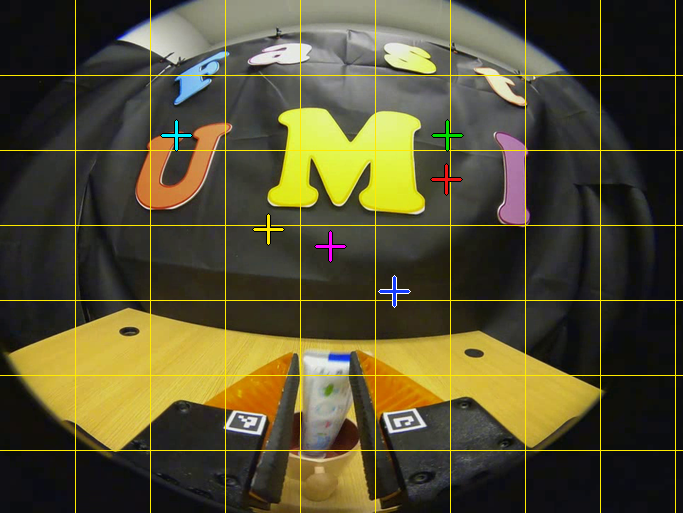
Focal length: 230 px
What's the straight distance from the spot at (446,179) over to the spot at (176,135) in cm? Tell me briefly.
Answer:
Roughly 72.4cm in a straight line.
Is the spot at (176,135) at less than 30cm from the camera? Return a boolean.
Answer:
false
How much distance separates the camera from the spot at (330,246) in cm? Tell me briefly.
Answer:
Maybe 46.1cm.
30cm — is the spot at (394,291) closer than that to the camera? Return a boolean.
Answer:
false
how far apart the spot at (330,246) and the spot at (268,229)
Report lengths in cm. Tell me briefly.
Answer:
About 13.5cm, straight-line.
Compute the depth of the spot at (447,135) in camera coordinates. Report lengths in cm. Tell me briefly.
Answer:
Somewhere near 47.2cm.
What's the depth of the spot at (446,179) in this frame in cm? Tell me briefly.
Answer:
I'd say 47.7cm.
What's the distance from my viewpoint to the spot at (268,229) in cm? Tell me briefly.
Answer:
Depth: 44.9cm.
